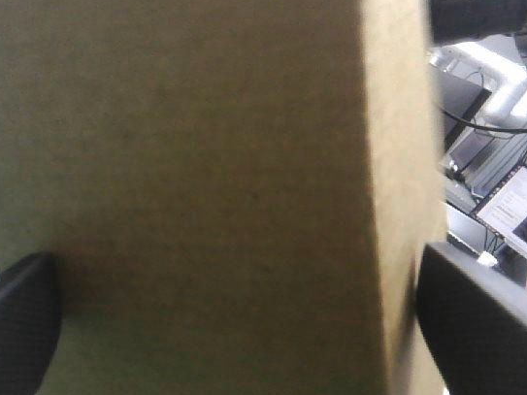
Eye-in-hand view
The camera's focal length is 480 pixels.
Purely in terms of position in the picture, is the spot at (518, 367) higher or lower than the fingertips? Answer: lower
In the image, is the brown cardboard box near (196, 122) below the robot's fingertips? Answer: no
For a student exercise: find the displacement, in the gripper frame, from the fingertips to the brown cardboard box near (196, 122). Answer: 9 mm left, 44 mm up, 9 mm back
